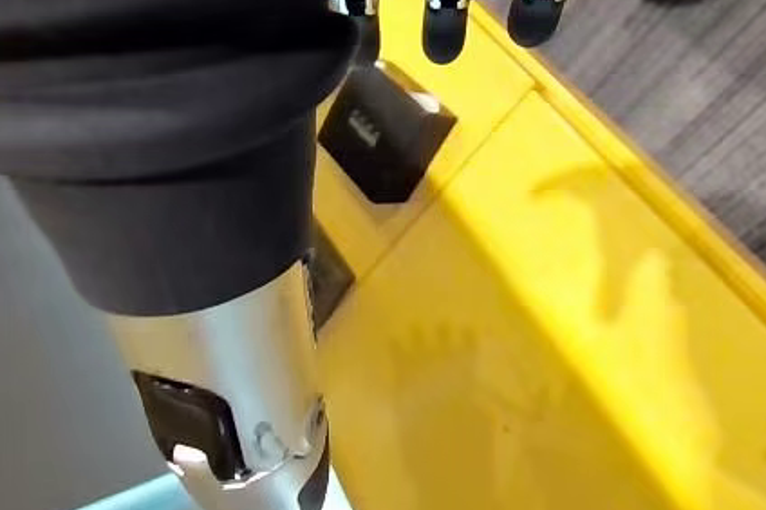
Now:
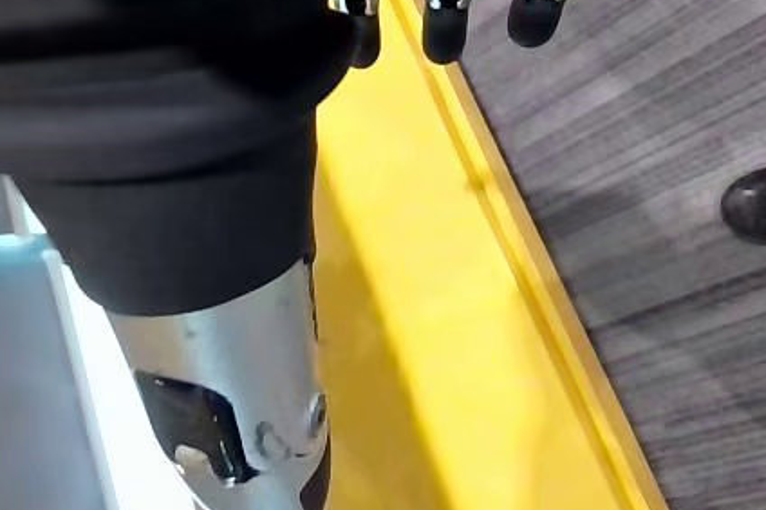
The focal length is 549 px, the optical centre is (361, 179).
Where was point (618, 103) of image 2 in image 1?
out of view
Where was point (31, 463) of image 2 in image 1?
out of view
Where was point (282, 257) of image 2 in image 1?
on the gripper
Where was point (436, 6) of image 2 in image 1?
on the gripper
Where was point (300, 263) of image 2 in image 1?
on the gripper
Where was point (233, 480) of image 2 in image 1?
on the gripper
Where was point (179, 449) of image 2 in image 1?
on the gripper
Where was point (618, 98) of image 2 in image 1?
out of view
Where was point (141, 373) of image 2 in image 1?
on the gripper
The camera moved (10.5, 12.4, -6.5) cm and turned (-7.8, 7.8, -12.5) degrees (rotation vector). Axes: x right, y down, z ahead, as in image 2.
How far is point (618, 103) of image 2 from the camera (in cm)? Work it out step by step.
Match in image 1: out of view, so can't triangulate
Depth ≈ 60.8 cm
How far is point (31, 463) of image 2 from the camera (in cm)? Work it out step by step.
Match in image 1: out of view, so can't triangulate
Depth ≈ 80.2 cm
